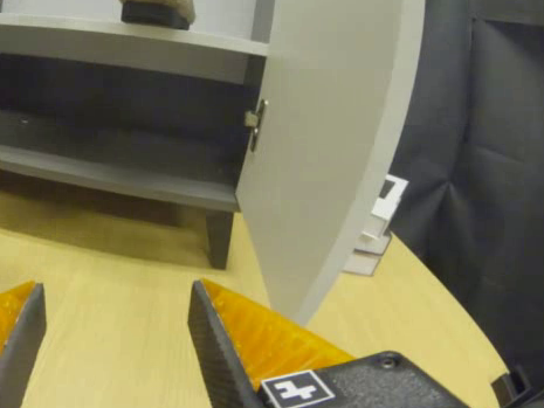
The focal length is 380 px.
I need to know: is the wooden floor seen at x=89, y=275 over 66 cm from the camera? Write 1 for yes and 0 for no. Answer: 0
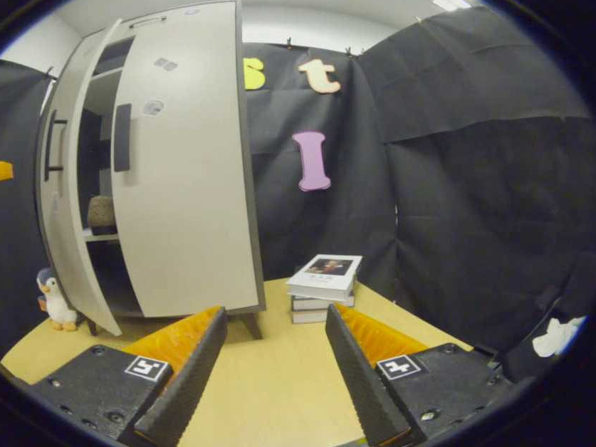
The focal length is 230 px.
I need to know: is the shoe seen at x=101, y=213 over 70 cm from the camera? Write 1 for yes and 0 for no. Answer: 0
